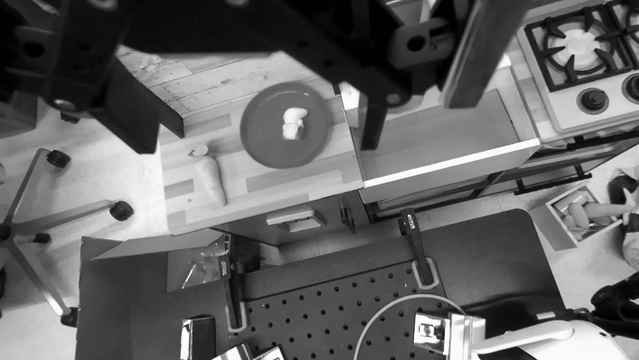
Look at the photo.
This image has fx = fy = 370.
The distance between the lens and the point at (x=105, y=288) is 99.4cm.
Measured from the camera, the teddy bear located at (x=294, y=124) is 72.3cm away.
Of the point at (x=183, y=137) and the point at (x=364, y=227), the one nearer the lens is the point at (x=183, y=137).
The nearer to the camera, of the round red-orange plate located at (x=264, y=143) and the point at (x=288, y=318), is the point at (x=288, y=318).
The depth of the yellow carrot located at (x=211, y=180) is 70.5cm.
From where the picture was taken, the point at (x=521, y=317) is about 48.0cm away.
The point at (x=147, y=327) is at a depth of 54.1cm.
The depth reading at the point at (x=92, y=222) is 137.1cm.
